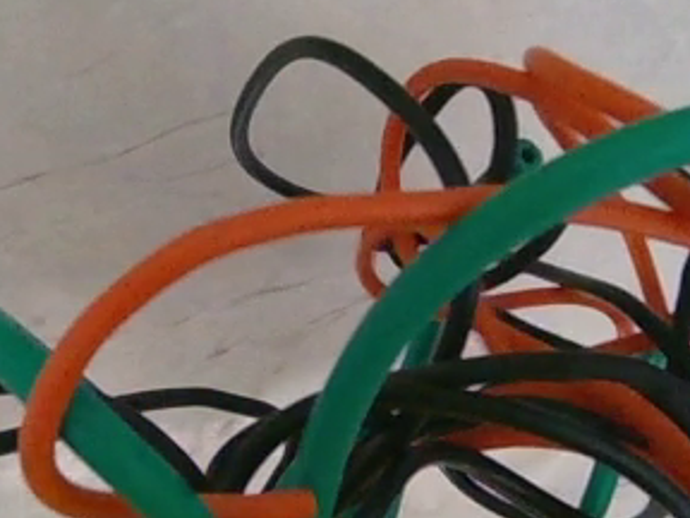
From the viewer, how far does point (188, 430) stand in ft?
0.440

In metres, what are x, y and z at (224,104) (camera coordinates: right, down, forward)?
(-0.016, -0.020, 0.121)

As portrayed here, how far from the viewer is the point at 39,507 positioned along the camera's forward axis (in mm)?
131

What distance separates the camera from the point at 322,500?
0.062 metres

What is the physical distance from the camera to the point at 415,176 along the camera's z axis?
0.133 m

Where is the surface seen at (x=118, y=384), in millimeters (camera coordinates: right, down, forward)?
(-32, 18, 129)

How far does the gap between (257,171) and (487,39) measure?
36 mm

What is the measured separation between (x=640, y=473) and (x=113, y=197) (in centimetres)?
7.3

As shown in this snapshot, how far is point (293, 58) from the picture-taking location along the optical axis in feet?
0.395

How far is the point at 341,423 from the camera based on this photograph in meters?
0.062

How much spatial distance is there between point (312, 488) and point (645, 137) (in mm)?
30

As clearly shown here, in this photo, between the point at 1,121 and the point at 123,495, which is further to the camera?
the point at 1,121

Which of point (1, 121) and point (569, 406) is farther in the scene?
point (1, 121)

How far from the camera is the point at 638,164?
0.057m

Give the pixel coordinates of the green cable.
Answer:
(458, 262)

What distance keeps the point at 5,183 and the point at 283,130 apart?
3.7cm

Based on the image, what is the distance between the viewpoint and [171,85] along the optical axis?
0.390ft
